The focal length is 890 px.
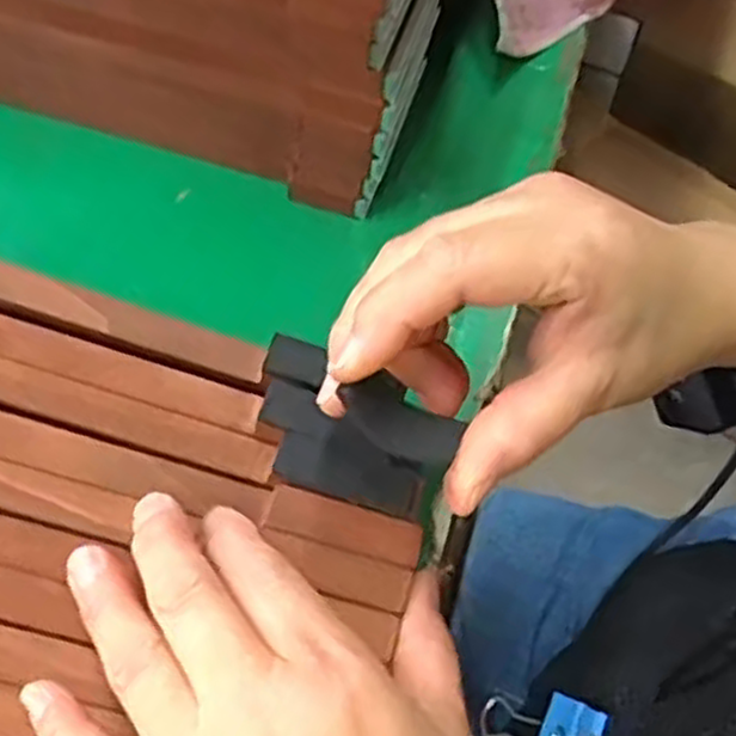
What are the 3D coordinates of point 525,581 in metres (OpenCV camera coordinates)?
(0.083, 0.113, 0.478)

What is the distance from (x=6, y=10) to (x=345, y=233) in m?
0.18

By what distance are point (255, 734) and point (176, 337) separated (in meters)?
0.15

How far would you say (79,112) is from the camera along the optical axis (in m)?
0.43

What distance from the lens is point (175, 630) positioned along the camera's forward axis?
25.0cm

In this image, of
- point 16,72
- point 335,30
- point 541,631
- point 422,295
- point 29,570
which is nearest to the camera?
point 422,295

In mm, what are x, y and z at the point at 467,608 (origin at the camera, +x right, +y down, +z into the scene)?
(53, 126, 475)

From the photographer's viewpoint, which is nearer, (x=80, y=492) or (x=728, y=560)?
(x=80, y=492)

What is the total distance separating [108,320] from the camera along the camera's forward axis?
1.093 feet

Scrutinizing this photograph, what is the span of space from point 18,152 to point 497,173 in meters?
0.23

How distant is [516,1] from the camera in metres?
0.50

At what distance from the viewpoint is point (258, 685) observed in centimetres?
23.7

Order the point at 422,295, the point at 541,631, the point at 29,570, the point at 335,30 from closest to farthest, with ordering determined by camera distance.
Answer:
the point at 422,295, the point at 29,570, the point at 335,30, the point at 541,631

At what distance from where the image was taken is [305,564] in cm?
29.1

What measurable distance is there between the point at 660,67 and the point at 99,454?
34.36 inches

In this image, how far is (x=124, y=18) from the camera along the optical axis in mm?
371

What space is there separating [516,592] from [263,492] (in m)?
0.21

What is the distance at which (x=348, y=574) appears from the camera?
0.962 feet

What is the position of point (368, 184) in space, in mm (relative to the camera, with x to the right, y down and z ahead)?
(0, -83, 402)

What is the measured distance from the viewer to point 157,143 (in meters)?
0.43

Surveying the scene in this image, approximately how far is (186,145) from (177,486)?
19.1cm

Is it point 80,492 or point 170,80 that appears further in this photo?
point 170,80

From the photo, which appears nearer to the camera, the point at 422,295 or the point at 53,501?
the point at 422,295
